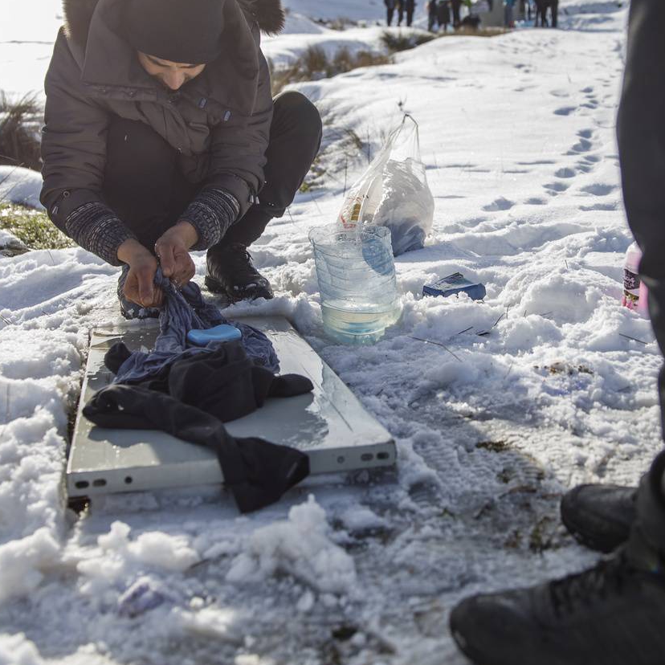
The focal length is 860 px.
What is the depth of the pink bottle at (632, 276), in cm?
280.7
